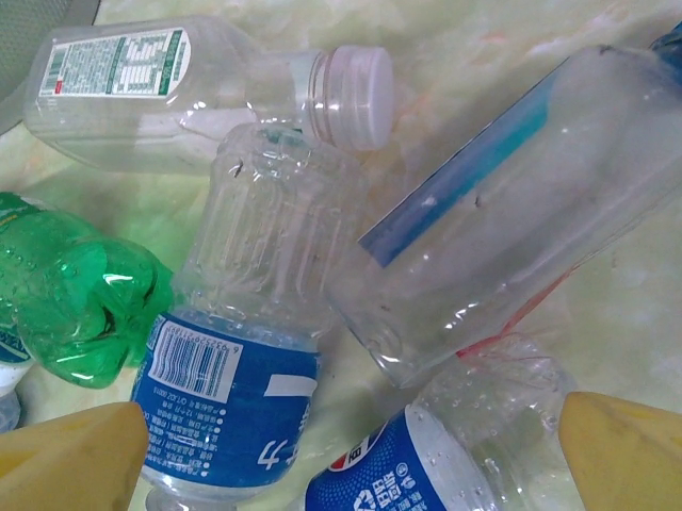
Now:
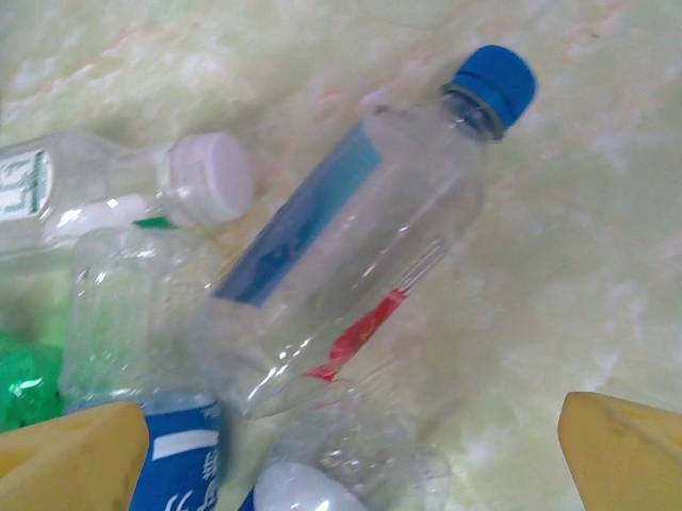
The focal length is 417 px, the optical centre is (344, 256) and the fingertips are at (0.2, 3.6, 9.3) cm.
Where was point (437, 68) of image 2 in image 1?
[631, 27]
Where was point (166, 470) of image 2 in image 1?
[275, 411]
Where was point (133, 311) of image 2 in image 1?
[274, 225]
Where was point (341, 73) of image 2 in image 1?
[511, 16]
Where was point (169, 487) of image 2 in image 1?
[272, 430]
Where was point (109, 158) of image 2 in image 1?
[247, 53]
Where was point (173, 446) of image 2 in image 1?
[285, 388]
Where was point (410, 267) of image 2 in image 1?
[603, 240]
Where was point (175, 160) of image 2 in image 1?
[331, 68]
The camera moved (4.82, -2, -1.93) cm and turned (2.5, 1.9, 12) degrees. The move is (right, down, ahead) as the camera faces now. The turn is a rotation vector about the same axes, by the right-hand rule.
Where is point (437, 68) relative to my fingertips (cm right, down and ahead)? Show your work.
Same point in image 1: (631, 27)
Lens distortion: small
Corrected for the turn = (631, 27) rotated by (-2.5, -1.9, -12) degrees = (555, 4)
Shift in x = 555 − 437 = 118 px
Pixels from centre = 555 − 344 = 211 px
Depth = (focal length × move right − pixels from centre × move ahead) ÷ shift = (417 × 4.82 − 211 × (-1.93)) ÷ 118 = (2009.94 − (-407.23)) ÷ 118 = 2417.17 ÷ 118 = 20.5 cm
Right of the camera = (x − centre x) × depth ÷ focal length = (437 − 344) × 20.5 ÷ 417 = 4.6 cm
Down from the camera = (y − centre y) × depth ÷ focal length = (68 − 256) × 20.5 ÷ 417 = -9.2 cm
From the fingertips = (right, down, depth) − fingertips = (4.6, -9.2, 20.5) − (0.2, 3.6, 9.3) = (4.4, -12.8, 11.2) cm
Between the fingers? no
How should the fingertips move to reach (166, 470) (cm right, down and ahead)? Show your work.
Same point in image 1: (275, 411)
Lens distortion: small
Corrected for the turn = (275, 411) rotated by (-2.5, -1.9, -12) degrees = (296, 446)
Shift in x = 296 − 166 = 130 px
Pixels from centre = 296 − 344 = -48 px
Depth = (focal length × move right − pixels from centre × move ahead) ÷ shift = (417 × 4.82 − (-48) × (-1.93)) ÷ 130 = (2009.94 − 92.64) ÷ 130 = 1917.3 ÷ 130 = 14.7 cm
Right of the camera = (x − centre x) × depth ÷ focal length = (166 − 344) × 14.7 ÷ 417 = -6.3 cm
Down from the camera = (y − centre y) × depth ÷ focal length = (470 − 256) × 14.7 ÷ 417 = 7.5 cm
From the fingertips = (right, down, depth) − fingertips = (-6.3, 7.5, 14.7) − (0.2, 3.6, 9.3) = (-6.5, 3.9, 5.4) cm
Between the fingers? no
